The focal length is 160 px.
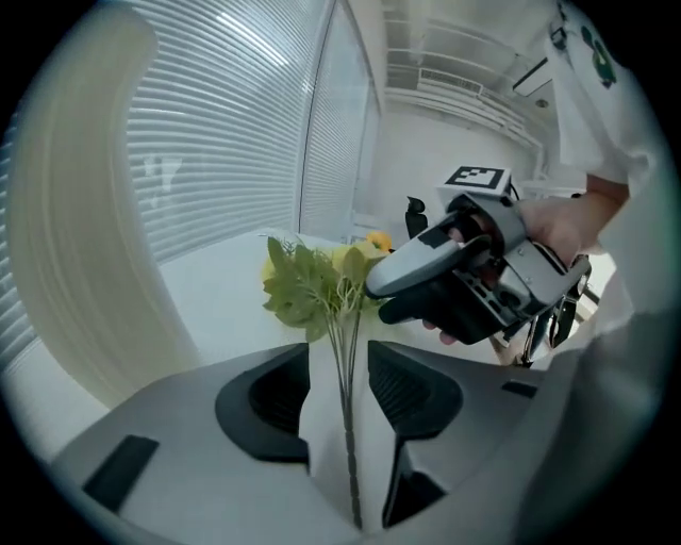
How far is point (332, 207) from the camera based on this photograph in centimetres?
113.3

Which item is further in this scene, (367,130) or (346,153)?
(367,130)

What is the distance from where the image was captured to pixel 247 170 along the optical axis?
391mm

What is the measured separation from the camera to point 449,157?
7.213 feet

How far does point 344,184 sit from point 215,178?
112.2 cm

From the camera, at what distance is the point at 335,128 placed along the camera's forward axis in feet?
2.582

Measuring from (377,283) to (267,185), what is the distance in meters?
0.549

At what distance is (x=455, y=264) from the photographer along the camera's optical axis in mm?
104

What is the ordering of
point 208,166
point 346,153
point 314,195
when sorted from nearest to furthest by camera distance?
point 208,166 < point 314,195 < point 346,153

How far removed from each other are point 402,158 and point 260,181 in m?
2.895

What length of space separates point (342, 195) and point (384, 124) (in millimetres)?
2234

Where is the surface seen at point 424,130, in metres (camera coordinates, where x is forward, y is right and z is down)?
(2.127, 1.493, -2.470)

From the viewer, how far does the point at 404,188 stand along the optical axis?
2589mm

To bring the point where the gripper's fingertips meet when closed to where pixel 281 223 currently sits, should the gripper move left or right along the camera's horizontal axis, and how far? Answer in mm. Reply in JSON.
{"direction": "left", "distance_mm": 257}

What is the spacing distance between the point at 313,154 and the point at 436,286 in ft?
2.689

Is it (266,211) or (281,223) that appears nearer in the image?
(266,211)

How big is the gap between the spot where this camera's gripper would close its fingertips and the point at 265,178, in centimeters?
57.1

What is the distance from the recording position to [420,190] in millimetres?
2545

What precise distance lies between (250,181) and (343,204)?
3.464 feet

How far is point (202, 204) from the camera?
0.302 m

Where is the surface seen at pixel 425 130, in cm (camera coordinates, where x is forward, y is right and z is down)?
(212.2, 151.2, -247.1)

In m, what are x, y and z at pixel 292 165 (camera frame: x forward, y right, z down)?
(0.570, -0.195, -0.419)

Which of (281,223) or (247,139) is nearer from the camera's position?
(247,139)

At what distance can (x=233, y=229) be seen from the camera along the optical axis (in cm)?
42.1

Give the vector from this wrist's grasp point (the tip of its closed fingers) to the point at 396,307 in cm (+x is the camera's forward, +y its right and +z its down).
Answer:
(3.3, 4.5, -1.7)

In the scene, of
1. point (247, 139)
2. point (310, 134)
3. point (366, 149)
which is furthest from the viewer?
point (366, 149)
